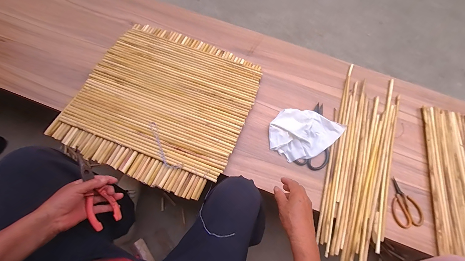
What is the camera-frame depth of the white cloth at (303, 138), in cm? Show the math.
Edges: (268, 128), (346, 128)
True span across the line of sight ≈ 21.8 cm
Span in the image = 346 - 268 = 78 px
Focal length ≈ 210 px
Distance from the camera = focal length × true span / span in the image = 210 × 21.8 / 78 = 58.7 cm
